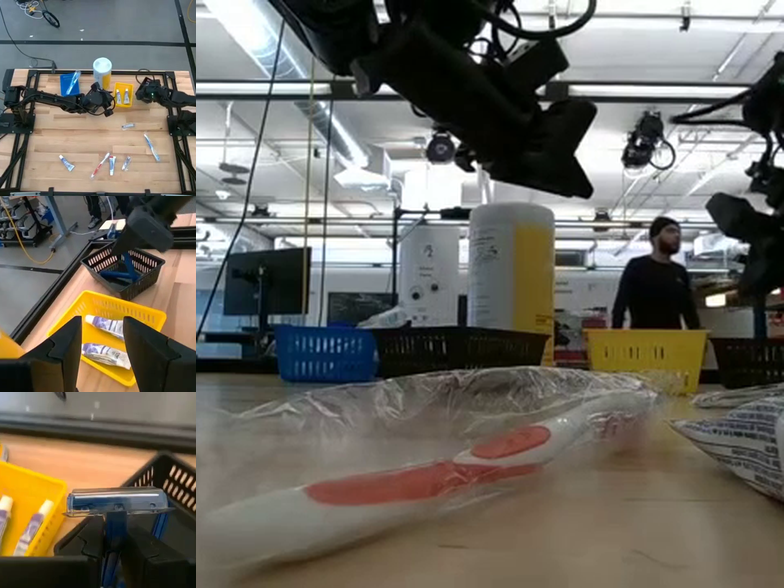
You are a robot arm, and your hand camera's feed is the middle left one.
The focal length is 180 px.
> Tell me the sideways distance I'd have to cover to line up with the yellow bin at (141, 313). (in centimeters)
7.2 to the right
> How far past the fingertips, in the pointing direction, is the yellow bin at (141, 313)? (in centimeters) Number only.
15.1
